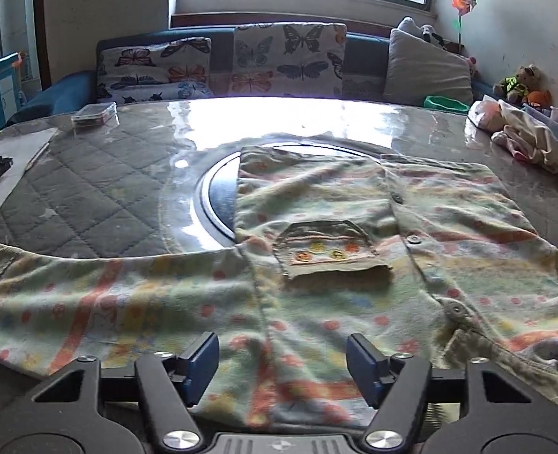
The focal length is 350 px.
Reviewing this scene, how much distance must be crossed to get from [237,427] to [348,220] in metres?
0.207

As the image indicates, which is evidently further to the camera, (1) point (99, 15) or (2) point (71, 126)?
(1) point (99, 15)

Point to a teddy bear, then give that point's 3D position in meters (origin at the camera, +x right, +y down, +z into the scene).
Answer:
(523, 82), at (1.466, -0.913, 1.601)

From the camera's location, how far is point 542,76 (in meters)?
1.483

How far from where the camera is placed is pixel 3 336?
6.99 inches

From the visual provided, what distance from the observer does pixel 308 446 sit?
53 mm

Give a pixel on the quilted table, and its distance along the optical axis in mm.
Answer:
(60,188), 341 mm

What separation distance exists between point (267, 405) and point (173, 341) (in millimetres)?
71

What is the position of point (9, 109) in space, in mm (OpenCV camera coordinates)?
(-2612, -1204, 2494)

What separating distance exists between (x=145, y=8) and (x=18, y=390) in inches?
81.87

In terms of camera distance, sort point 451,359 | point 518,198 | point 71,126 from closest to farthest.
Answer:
1. point 451,359
2. point 518,198
3. point 71,126

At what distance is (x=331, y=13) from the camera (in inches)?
90.78

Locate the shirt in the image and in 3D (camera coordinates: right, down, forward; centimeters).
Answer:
(328, 254), at (3.9, 2.1, 27.0)

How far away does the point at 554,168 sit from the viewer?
485 mm

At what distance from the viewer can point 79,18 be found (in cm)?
152.5

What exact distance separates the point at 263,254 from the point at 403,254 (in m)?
0.111

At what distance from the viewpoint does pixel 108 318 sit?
0.662 feet

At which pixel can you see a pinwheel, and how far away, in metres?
(464, 0), 1.737 metres

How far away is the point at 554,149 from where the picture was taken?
46.7 cm

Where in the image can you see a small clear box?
(95, 116)

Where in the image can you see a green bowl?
(445, 102)

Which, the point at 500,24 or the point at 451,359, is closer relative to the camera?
the point at 451,359

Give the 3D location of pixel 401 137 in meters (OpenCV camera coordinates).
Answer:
(0.191, -0.142, 0.511)
